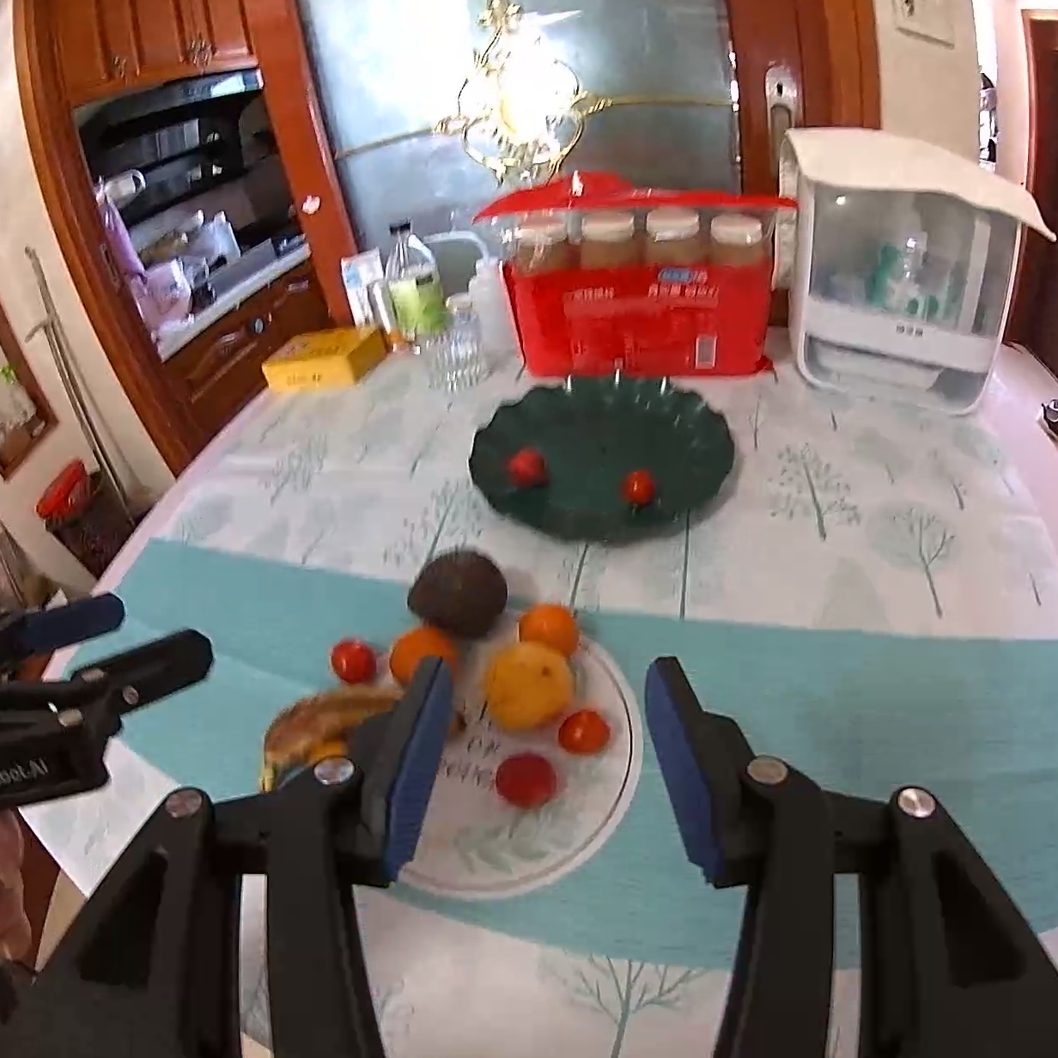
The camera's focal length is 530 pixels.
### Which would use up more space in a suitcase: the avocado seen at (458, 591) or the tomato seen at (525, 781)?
the avocado

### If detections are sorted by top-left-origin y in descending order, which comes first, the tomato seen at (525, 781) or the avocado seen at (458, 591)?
the tomato

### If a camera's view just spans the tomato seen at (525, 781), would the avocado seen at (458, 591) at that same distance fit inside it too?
no

